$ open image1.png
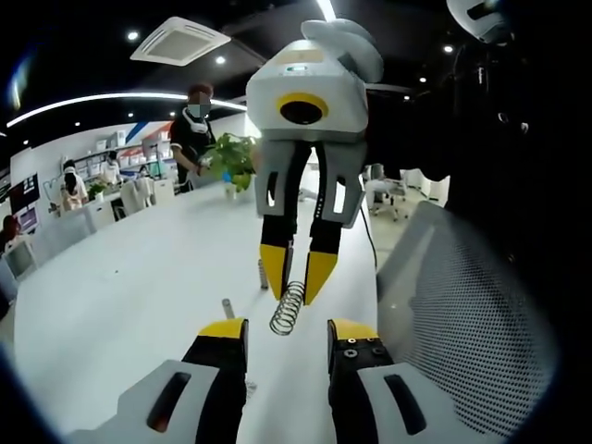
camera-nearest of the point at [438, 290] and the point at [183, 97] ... point at [438, 290]
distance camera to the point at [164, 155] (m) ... 3.49
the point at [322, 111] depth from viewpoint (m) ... 0.09
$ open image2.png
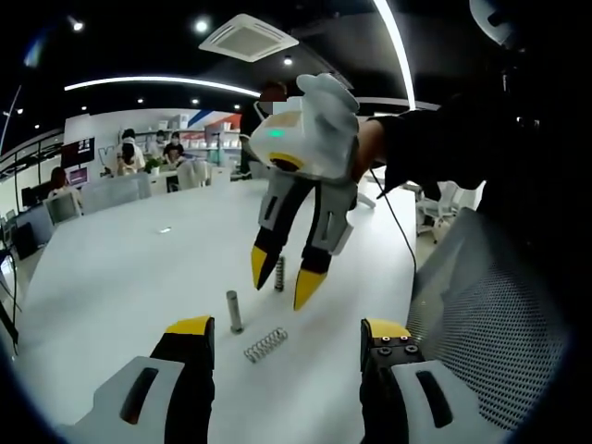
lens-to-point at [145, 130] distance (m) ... 3.32
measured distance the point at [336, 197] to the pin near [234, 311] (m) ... 0.16
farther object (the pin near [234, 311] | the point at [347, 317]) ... point at [347, 317]
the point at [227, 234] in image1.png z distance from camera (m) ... 0.55
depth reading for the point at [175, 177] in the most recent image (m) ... 2.77
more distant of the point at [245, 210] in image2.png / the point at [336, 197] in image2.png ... point at [245, 210] in image2.png
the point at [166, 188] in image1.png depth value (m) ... 2.78
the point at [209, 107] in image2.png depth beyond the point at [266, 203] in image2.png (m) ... 3.80
